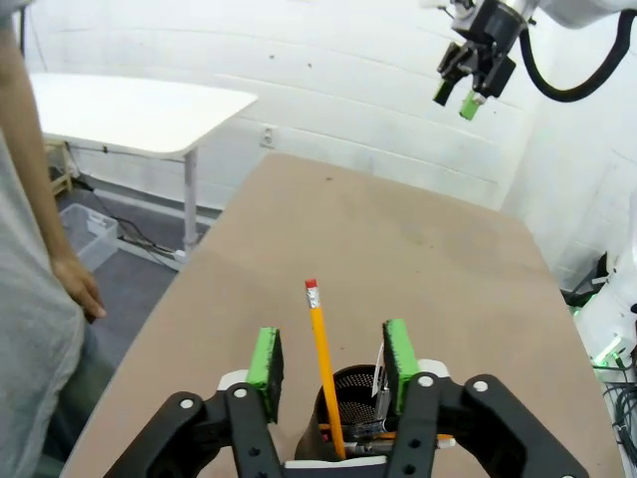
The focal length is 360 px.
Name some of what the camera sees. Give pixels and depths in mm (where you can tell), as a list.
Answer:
- holder [353,398]: 252 mm
- pencil [320,358]

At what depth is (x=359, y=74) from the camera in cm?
147.1

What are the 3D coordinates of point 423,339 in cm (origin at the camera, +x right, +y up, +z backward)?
(12.5, -11.3, -40.5)

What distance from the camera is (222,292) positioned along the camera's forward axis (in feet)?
1.33

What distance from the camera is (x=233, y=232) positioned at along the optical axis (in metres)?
0.50

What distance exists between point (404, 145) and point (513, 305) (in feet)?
4.14

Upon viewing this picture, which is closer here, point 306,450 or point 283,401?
point 306,450

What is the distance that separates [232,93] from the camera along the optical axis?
1.10 meters

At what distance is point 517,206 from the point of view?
1.61 meters

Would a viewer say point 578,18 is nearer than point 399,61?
Yes

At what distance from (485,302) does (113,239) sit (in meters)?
1.73

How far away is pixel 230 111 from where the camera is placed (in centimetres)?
93.7

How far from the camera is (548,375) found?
0.38 m

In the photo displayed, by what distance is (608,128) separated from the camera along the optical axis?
126.9cm

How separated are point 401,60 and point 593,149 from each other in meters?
1.03

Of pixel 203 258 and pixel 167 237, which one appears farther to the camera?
pixel 167 237

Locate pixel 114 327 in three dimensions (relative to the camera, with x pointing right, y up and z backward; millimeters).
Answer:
(-847, -348, -1315)

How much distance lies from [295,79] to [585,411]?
1.61m
